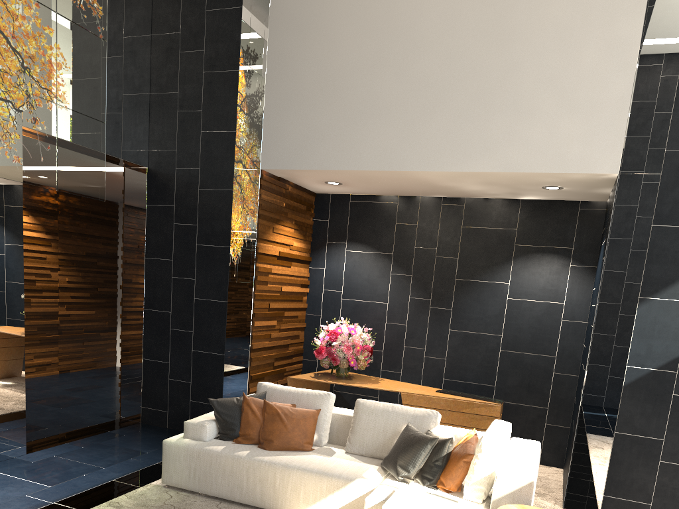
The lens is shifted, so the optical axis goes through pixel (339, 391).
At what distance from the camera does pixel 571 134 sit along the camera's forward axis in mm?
4585

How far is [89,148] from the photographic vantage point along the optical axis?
420cm

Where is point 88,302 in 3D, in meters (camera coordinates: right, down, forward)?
(-4.12, -1.46, 9.38)

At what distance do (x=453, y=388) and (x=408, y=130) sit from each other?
110 inches

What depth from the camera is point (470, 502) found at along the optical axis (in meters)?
3.74

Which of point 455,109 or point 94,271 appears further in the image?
point 94,271

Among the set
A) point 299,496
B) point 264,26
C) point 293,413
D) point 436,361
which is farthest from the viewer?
point 436,361

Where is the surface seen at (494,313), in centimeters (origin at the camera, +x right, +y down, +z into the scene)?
(169, -86, 624)

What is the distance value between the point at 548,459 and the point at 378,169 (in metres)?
3.53

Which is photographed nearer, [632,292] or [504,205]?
[632,292]

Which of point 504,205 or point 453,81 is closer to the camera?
point 453,81

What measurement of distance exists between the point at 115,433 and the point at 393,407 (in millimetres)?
3226

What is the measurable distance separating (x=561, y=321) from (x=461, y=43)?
9.25 ft

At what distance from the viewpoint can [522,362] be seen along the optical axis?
20.4ft

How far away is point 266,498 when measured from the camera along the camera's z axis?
4298mm

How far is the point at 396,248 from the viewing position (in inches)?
257

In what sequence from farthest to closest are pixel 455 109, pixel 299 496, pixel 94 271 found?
pixel 94 271 > pixel 455 109 > pixel 299 496

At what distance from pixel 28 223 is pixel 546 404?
7398mm

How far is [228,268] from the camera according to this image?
590 centimetres

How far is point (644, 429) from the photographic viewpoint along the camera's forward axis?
469 cm

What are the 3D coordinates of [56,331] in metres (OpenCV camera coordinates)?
(-4.39, -0.93, 8.86)

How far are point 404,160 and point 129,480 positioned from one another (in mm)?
3658

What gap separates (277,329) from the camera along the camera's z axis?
6.42 m
